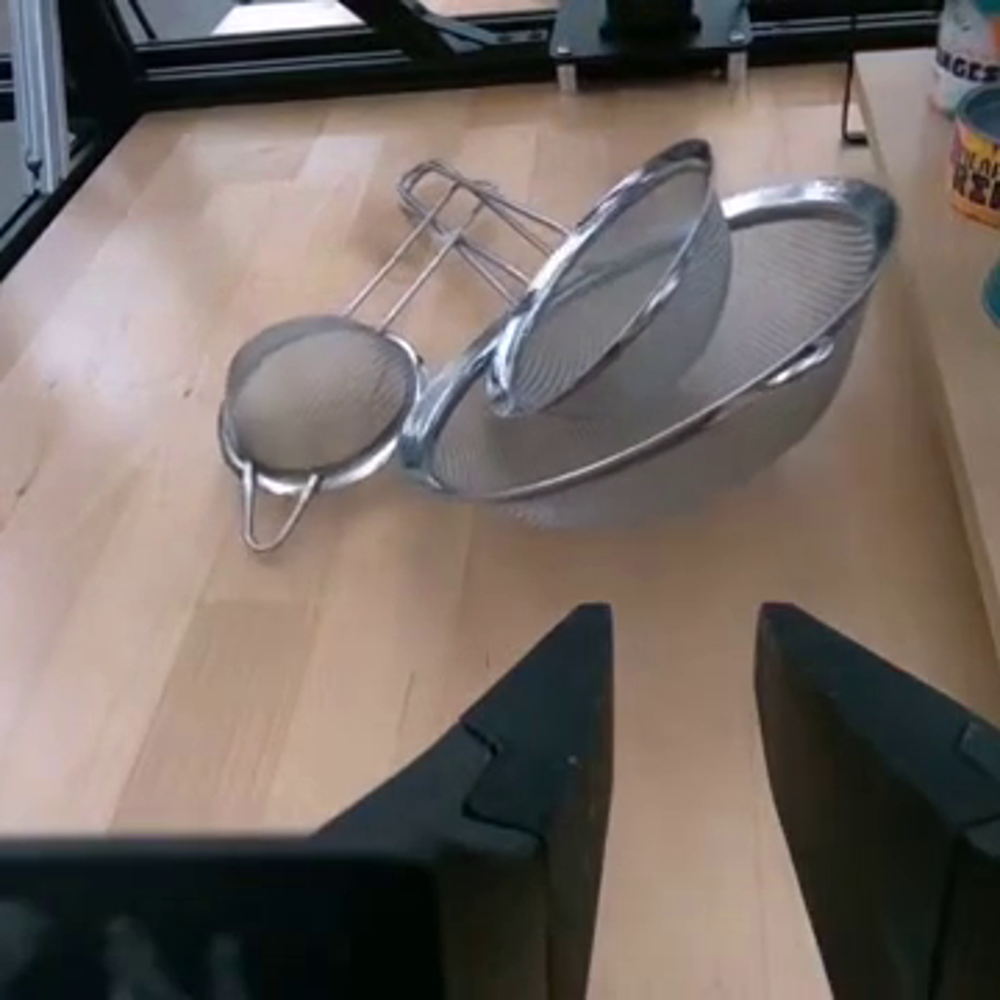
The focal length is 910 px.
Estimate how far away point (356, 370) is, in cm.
34.3
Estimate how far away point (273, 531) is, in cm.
33.7
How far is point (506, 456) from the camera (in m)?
0.29
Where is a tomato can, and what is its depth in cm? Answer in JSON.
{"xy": [995, 109], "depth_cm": 35.3}
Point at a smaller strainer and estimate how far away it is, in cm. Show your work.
Pixel: (612, 318)
Opposite edges: (541, 412), (716, 190)
Apparent size = sqrt((716 - 541)^2 + (412 - 190)^2) = 283 px
Actual size: about 9.2 cm
Depth = focal length * actual size / apparent size = 910 * 9.2 / 283 = 29.6 cm
